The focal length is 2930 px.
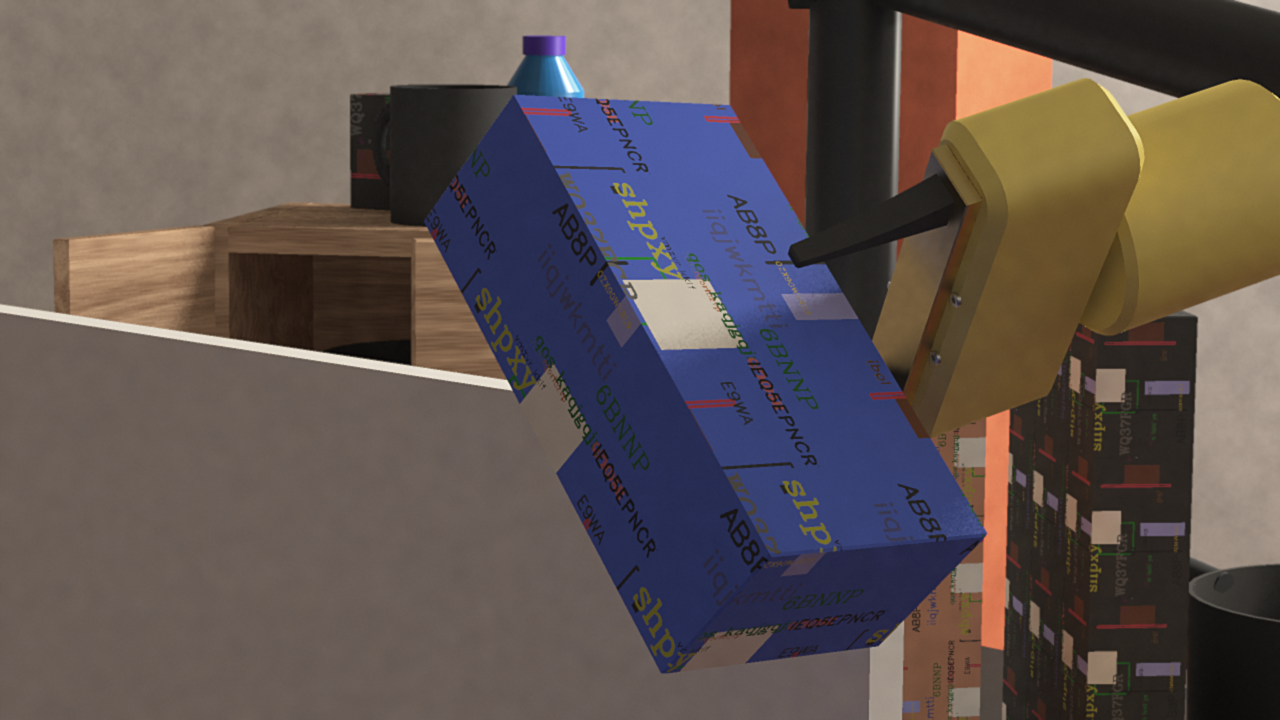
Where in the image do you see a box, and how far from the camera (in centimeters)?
(698, 382), 87.6 centimeters

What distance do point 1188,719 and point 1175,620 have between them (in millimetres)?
181

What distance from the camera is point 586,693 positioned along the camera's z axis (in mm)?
1230

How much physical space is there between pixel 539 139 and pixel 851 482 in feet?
0.478

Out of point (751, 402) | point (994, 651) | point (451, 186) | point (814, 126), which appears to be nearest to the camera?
point (751, 402)

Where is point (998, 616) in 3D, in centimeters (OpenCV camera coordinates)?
(37.6, 26.9, 307.2)

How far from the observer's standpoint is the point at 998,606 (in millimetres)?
3070

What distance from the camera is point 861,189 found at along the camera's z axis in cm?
127.3

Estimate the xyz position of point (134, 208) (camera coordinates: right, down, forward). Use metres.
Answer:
(-0.894, -0.268, 5.177)

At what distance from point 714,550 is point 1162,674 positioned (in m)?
0.875

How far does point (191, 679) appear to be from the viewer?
142.7cm

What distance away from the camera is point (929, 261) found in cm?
93.3

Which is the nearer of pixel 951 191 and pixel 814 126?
pixel 951 191

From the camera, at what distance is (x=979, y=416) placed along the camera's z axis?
1008 mm

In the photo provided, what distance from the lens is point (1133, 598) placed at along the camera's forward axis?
1.672 metres

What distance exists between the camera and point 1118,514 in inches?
65.52

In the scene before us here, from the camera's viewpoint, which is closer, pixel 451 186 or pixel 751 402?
pixel 751 402

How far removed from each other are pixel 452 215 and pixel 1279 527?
4.252 m
